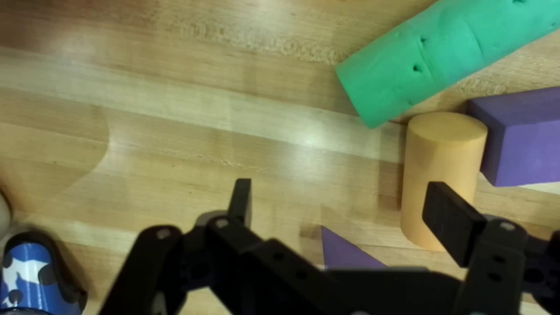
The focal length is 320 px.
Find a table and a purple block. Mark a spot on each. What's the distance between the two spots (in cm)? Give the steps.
Table: at (174, 144), depth ≈ 21.0 cm
Purple block: at (531, 147), depth ≈ 15.1 cm
Offset across the image ≈ 18.7 cm
Depth offset = 21.0 - 15.1 = 5.9 cm
Straight-line distance = √(offset across the image² + depth offset²) = √(18.7² + 5.9²) = 19.6 cm
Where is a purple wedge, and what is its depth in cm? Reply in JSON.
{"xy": [344, 253], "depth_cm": 22.5}
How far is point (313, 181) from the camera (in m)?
0.218
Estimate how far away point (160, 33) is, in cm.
17.5
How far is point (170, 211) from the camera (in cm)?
24.0
